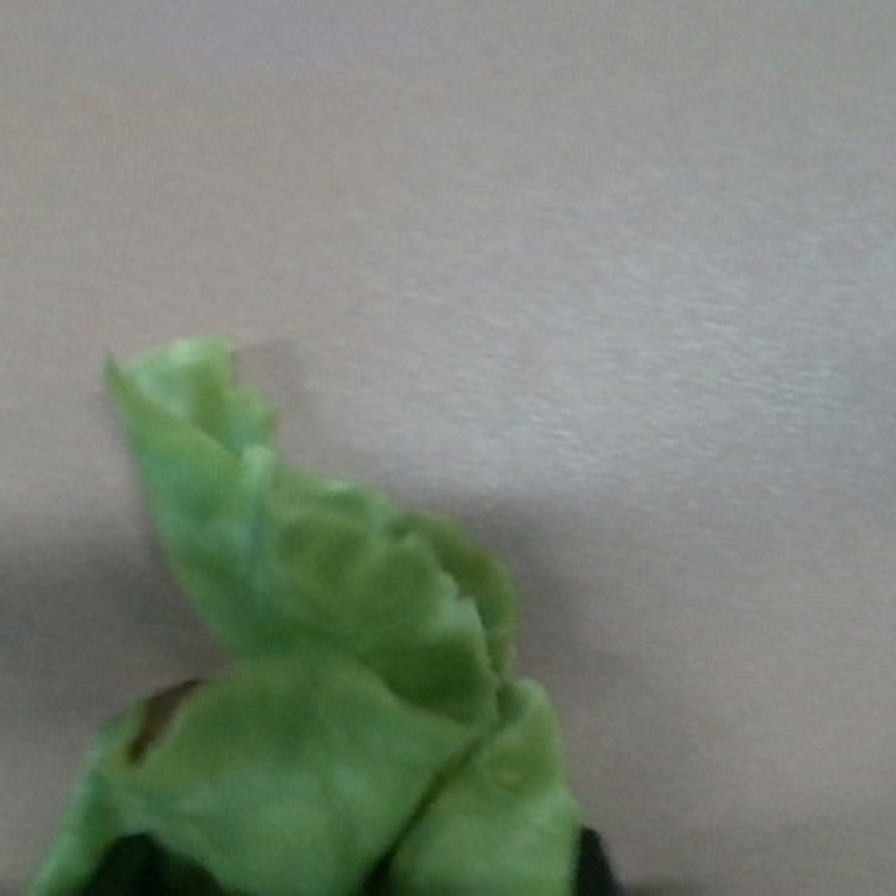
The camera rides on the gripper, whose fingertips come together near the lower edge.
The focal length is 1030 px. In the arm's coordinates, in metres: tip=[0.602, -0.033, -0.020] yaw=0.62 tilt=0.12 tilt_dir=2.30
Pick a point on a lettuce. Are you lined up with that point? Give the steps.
Lettuce: at (356, 801)
Where the gripper would land: (357, 873)
Gap right in the picture ~ 0.003 m
Gap up in the picture ~ 0.023 m
Picture right, in the arm's axes = (cos(yaw), sin(yaw)) = (cos(0.62), sin(0.62)) = (0.814, 0.581)
Picture up, in the arm's axes = (-sin(yaw), cos(yaw)) = (-0.581, 0.814)
Move = gap right * picture right + gap up * picture up = 0.003 * (0.814, 0.581) + 0.023 * (-0.581, 0.814) = (-0.011, 0.020) m
Goal = tip + move = (0.602, -0.033) + (-0.011, 0.020) = (0.591, -0.013) m
Length of the move = sqrt((-0.011)**2 + 0.020**2) = 0.023 m
Lined up (within 0.02 m)? 0.023 >= 0.02, so no
